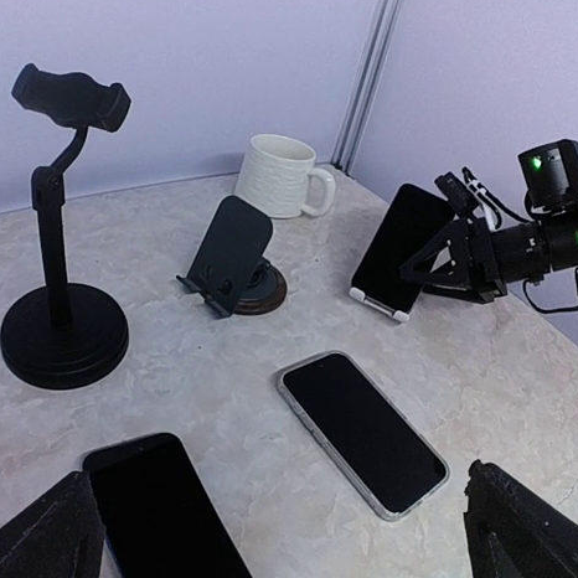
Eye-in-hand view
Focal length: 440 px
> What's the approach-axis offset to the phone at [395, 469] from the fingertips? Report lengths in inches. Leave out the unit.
5.7
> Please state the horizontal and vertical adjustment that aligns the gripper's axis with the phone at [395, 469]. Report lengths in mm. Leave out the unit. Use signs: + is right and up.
[88, -170]
